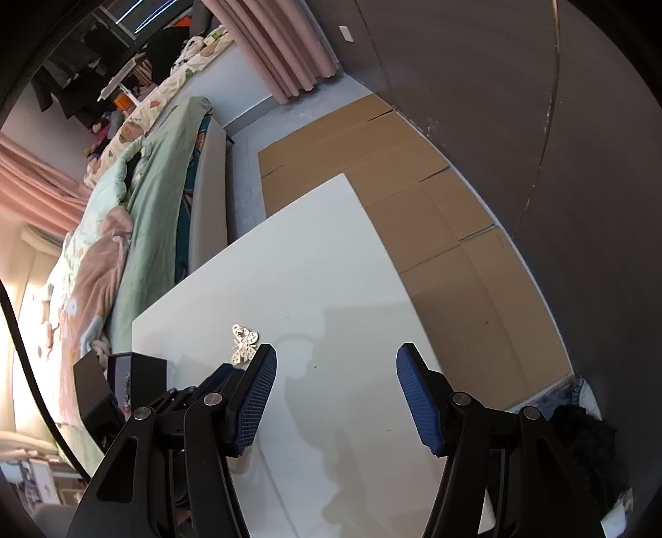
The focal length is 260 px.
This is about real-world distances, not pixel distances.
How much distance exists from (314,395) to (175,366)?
211mm

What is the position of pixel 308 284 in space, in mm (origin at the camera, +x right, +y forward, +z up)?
(-24, 234, 1)

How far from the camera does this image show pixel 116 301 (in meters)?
0.439

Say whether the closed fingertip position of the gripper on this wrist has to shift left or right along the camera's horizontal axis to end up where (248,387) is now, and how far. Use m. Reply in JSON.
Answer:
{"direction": "left", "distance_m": 0.032}

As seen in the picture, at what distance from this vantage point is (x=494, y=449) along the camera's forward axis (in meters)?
0.061

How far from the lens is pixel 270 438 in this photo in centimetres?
19.9

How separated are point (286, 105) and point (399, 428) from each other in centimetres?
170.2

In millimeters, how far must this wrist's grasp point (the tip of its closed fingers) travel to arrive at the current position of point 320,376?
83

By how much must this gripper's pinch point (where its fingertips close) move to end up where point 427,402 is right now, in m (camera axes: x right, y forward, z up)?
(0.031, -0.052, -0.004)

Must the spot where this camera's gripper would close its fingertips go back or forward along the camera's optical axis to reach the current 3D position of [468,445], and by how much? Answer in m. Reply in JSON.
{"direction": "back", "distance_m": 0.075}

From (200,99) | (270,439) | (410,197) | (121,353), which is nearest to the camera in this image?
(270,439)

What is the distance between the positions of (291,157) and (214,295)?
3.165 ft

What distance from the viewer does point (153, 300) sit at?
1.465 feet

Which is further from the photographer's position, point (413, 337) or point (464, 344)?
point (464, 344)

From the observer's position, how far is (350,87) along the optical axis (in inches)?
43.76

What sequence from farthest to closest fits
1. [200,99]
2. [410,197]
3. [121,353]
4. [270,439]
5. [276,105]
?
[276,105], [200,99], [410,197], [121,353], [270,439]

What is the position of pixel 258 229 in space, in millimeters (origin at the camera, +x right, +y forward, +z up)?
(-90, 288, 66)

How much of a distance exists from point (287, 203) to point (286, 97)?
84.1cm

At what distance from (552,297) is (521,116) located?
0.416m

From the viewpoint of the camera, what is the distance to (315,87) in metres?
1.254

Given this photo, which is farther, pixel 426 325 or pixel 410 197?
pixel 410 197

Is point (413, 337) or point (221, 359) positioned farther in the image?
point (221, 359)

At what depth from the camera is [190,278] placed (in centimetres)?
31.7

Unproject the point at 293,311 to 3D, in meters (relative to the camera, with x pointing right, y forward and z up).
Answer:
(-0.038, 0.232, -0.024)

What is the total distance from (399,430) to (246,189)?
3.875 feet

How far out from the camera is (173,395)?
20.3 cm

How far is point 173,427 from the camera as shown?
0.208ft
